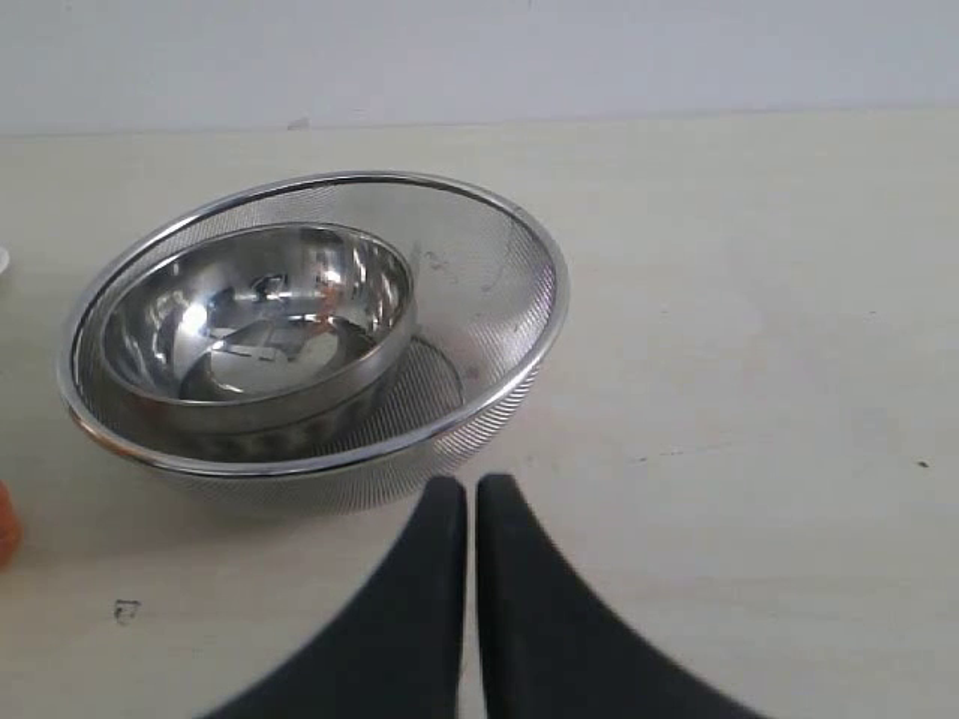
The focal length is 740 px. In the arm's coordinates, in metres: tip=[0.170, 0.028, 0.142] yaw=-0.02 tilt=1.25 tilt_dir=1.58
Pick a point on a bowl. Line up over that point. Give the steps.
Bowl: pixel (255, 322)
Where the gripper would land: below the picture
Error right in the picture ≈ -0.107 m
Error up in the picture ≈ 0.189 m
Picture right, in the arm's axes = (cos(yaw), sin(yaw)) = (cos(-0.02), sin(-0.02)) = (1.000, -0.020)
Picture up, in the arm's axes = (-sin(yaw), cos(yaw)) = (0.020, 1.000)
Move = error right × picture right + error up × picture up = -0.107 × (1.000, -0.020) + 0.189 × (0.020, 1.000) = (-0.103, 0.191) m
New position = tip + move = (0.170, 0.028) + (-0.103, 0.191) = (0.067, 0.219) m
Distance to move = √((-0.103)² + 0.191²) = 0.217 m
Lined up to begin with (within 0.02 m)? 0.217 ≥ 0.02, so no
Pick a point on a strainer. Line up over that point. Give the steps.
Strainer: pixel (495, 286)
Where the gripper would land: below the picture
Error right in the picture ≈ 0.003 m
Error up in the picture ≈ 0.211 m
Picture right, in the arm's axes = (cos(yaw), sin(yaw)) = (cos(-0.02), sin(-0.02)) = (1.000, -0.020)
Picture up, in the arm's axes = (-sin(yaw), cos(yaw)) = (0.020, 1.000)
Move = error right × picture right + error up × picture up = 0.003 × (1.000, -0.020) + 0.211 × (0.020, 1.000) = (0.007, 0.211) m
New position = tip + move = (0.170, 0.028) + (0.007, 0.211) = (0.177, 0.239) m
Distance to move = √(0.007² + 0.211²) = 0.211 m
Lined up to begin with (within 0.02 m)? 0.211 ≥ 0.02, so no
